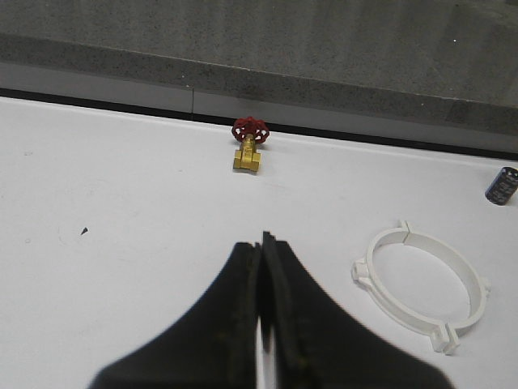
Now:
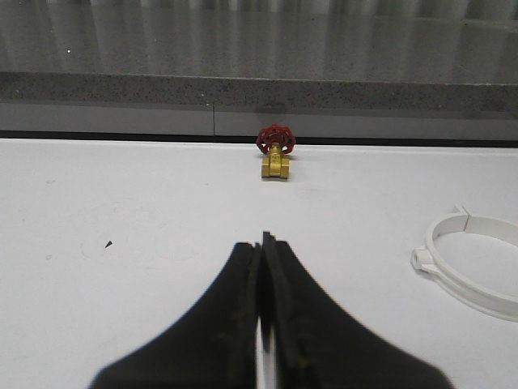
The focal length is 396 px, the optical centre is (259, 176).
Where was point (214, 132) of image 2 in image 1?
[191, 110]
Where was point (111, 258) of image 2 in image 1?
[86, 246]
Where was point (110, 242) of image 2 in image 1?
[86, 229]
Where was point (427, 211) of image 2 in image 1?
[376, 218]
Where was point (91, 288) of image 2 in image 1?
[68, 278]
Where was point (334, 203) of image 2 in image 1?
[296, 203]
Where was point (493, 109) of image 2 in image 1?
[456, 120]
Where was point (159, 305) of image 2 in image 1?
[129, 299]
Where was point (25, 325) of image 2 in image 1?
[9, 310]
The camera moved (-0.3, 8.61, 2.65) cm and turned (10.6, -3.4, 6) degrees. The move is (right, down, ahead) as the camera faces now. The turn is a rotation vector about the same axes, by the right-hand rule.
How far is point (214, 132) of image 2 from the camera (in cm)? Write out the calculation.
In image 1: (191, 110)
Lens distortion: small
Corrected for the turn = (191, 110) rotated by (-10.6, 3.4, -6) degrees = (213, 190)
Disparity in y = 190 - 132 = 58 px
Pixels from centre = 190 - 176 = 14 px
Depth = (focal length · move down - pixels from centre · move ahead) / disparity = (396 · 8.61 - 14 · 2.65) / 58 = (3409.56 - 37.1) / 58 = 3372.46 / 58 = 58.1 cm
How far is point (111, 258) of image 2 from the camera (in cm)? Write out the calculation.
In image 1: (86, 246)
Lens distortion: small
Corrected for the turn = (86, 246) rotated by (-10.6, 3.4, -6) degrees = (117, 340)
Disparity in y = 340 - 258 = 82 px
Pixels from centre = 340 - 176 = 164 px
Depth = (focal length · move down - pixels from centre · move ahead) / disparity = (396 · 8.61 - 164 · 2.65) / 82 = (3409.56 - 434.6) / 82 = 2974.96 / 82 = 36.3 cm
